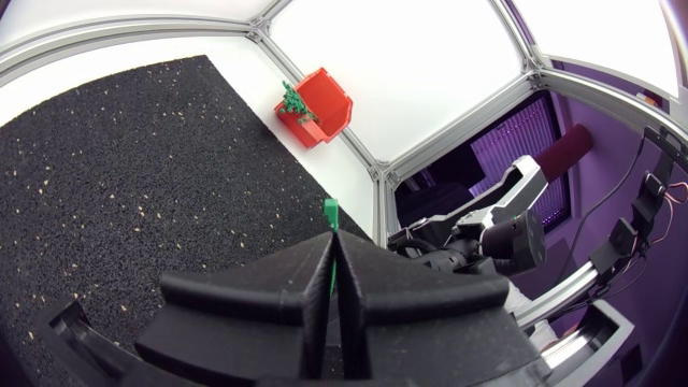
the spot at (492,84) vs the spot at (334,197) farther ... the spot at (492,84)
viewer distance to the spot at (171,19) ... 329 mm
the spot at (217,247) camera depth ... 249 mm
